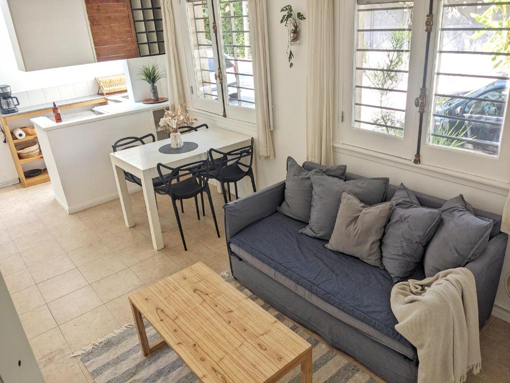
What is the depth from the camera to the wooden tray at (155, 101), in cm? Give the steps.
Edges: (142, 101), (168, 99)
Physical span across the line of sight ≈ 32.9 cm
Span in the image = sqrt((168 - 142)^2 + (101 - 99)^2) = 26 px
Focal length ≈ 420 px
Distance = focal length * physical span / span in the image = 420 * 32.9 / 26 = 531.5 cm
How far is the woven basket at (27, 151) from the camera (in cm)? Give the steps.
Edges: (18, 156), (40, 148)
Physical span across the line of sight ≈ 30.8 cm
Span in the image = sqrt((40 - 18)^2 + (156 - 148)^2) = 23 px
Distance = focal length * physical span / span in the image = 420 * 30.8 / 23 = 562.4 cm
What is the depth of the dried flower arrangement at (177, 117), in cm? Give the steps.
Edges: (158, 129), (197, 119)
Physical span across the line of sight ≈ 38.6 cm
Span in the image = sqrt((197 - 158)^2 + (129 - 119)^2) = 40 px
Distance = focal length * physical span / span in the image = 420 * 38.6 / 40 = 405.3 cm
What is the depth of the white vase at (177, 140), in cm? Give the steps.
Edges: (177, 131), (177, 149)
Physical span across the line of sight ≈ 17.1 cm
Span in the image = 149 - 131 = 18 px
Distance = focal length * physical span / span in the image = 420 * 17.1 / 18 = 399.0 cm
